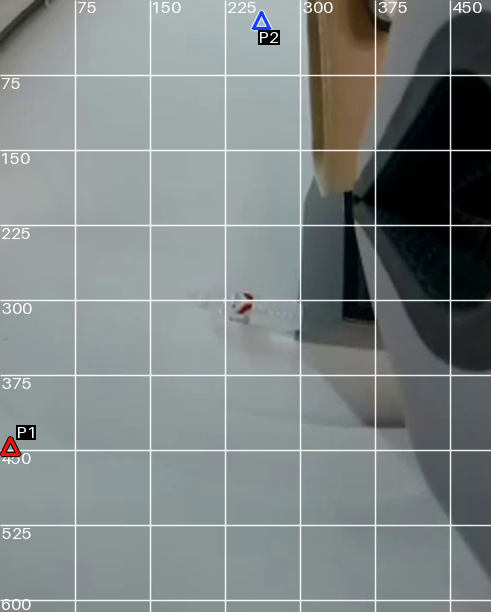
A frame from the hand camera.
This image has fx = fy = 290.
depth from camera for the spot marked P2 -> 0.952 m
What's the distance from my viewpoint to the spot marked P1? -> 0.496 m
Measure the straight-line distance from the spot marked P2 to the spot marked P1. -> 1.768 m
